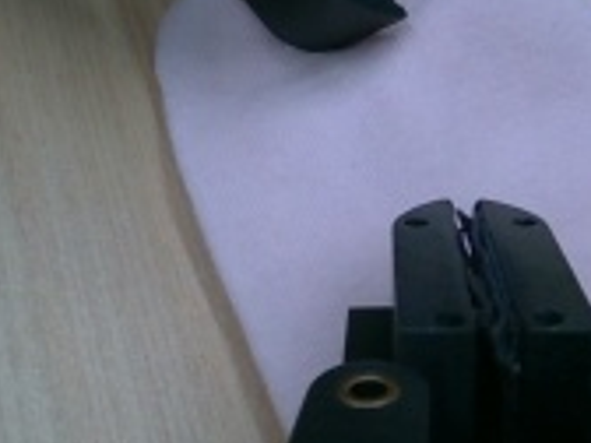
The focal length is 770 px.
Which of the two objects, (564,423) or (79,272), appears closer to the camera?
(564,423)

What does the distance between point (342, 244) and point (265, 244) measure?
0.02 m

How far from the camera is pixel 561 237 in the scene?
0.374ft

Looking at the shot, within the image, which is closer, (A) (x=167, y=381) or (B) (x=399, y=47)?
(A) (x=167, y=381)

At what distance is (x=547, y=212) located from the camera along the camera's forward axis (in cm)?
11.6

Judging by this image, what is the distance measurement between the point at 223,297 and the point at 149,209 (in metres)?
0.02

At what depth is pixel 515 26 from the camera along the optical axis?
132 mm

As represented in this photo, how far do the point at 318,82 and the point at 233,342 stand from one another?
0.160 feet

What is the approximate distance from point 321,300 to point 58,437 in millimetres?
40

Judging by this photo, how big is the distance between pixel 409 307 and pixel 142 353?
0.06 meters

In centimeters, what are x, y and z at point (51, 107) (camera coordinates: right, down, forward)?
(-4.2, -2.0, 14.0)

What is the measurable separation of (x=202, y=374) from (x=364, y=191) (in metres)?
0.04

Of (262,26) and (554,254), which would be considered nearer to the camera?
(554,254)

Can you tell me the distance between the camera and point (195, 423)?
109 millimetres

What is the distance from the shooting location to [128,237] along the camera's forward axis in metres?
0.12

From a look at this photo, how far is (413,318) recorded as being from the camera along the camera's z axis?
2.66 inches

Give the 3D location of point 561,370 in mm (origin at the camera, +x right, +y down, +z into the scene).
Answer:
(23, 13, 63)

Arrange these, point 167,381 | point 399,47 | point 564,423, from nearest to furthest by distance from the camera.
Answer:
1. point 564,423
2. point 167,381
3. point 399,47

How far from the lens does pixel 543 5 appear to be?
0.435 feet

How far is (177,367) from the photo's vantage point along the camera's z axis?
0.11 metres

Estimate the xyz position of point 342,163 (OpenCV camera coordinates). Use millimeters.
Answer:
(8, -9, 122)

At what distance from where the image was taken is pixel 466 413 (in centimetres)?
6.7

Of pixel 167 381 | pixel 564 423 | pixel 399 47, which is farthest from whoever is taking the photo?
pixel 399 47
